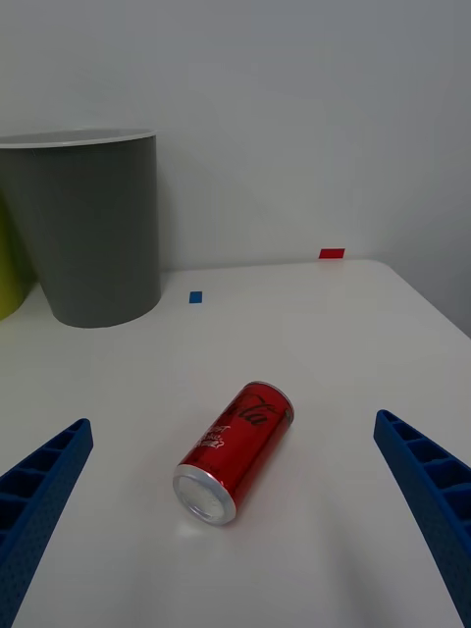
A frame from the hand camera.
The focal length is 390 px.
camera to the toppled can near (236, 450) distance pls
Roughly is fine. Tell me briefly.
Answer: 273 mm.
What distance is point (317, 192) from the camera at? Roughly is fine. Tell me briefly.
Answer: The camera is 627 mm from point (317, 192).
Please identify which of point (397, 528) and point (260, 254) is nearest the camera. Tell me briefly.
Answer: That's point (397, 528).
Camera-to-point (455, 266) range? Roughly is fine. Tell me briefly.
Answer: Point (455, 266) sits about 720 mm away.
How much distance separates the camera from point (87, 20)? Roughly is fine. Tell me briefly.
Answer: That's 484 mm.
what is distance of point (345, 115) to the camera
Roughly is fine. Tell me briefly.
Answer: Its depth is about 567 mm.
From the camera, how far is point (20, 86)? Roughly is fine. Tell me briefly.
Answer: 515 mm, roughly.
